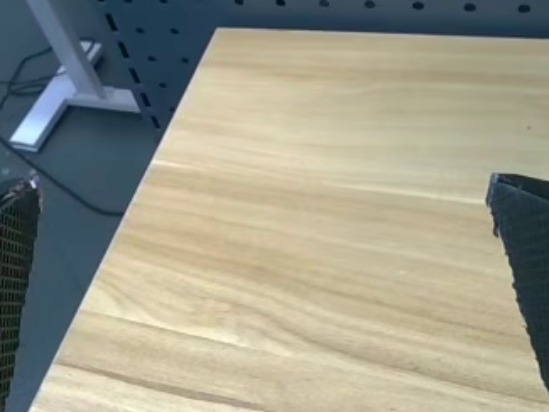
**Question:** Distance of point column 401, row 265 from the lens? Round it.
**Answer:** 26 centimetres

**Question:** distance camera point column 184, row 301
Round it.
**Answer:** 27 centimetres

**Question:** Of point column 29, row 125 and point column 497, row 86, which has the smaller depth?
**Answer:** Point column 497, row 86

